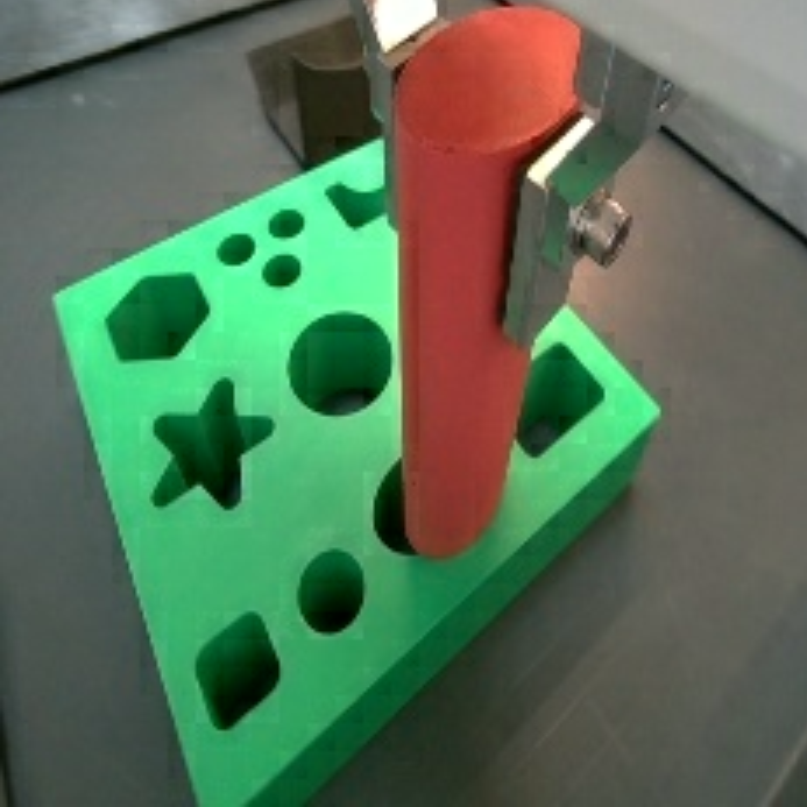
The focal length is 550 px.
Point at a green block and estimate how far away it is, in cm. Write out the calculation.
Location: (239, 375)
Endpoints: (107, 269), (467, 640)
Size in pixels = √((467 - 107)² + (640 - 269)²) = 517 px
Real size ≈ 24.6 cm
Depth = focal length · real size / size in pixels = 550 · 24.6 / 517 = 26.2 cm
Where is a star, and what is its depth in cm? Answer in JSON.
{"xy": [207, 448], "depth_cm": 27.4}
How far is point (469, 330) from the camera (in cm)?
15.3
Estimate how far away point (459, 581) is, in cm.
22.4
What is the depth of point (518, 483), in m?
0.247
